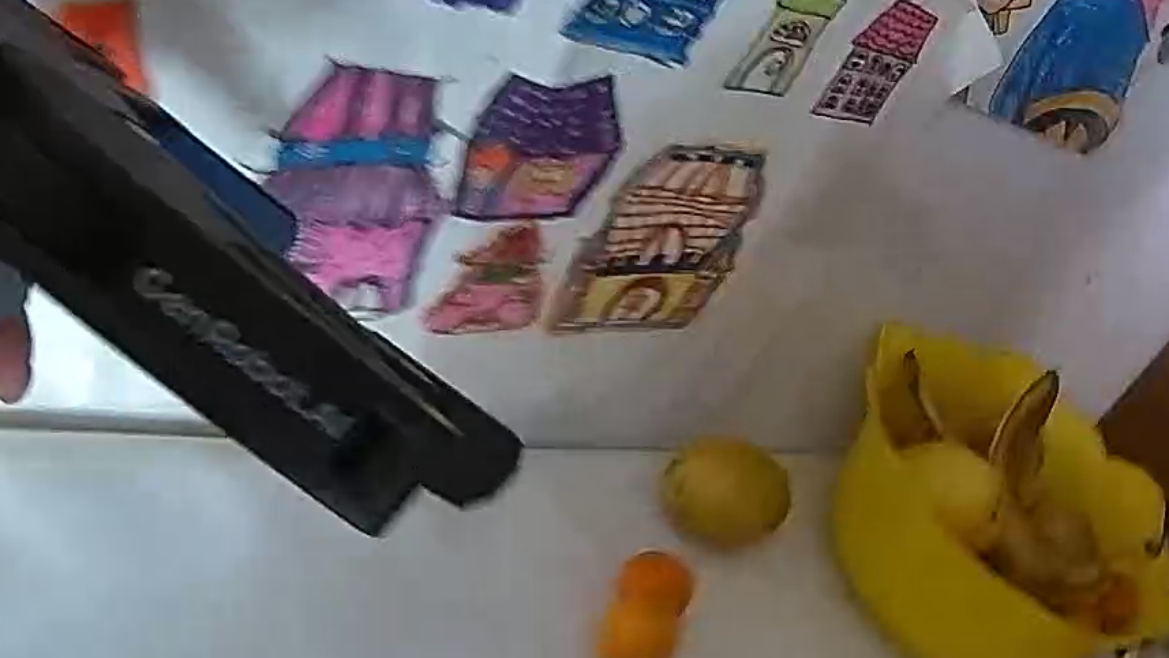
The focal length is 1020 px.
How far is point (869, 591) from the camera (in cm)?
50.1
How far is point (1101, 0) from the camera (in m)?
0.40
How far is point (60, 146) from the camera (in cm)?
10.6
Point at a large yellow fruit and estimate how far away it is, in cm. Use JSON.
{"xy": [727, 493], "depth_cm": 47.7}
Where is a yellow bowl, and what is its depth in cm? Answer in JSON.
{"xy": [940, 604], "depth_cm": 46.0}
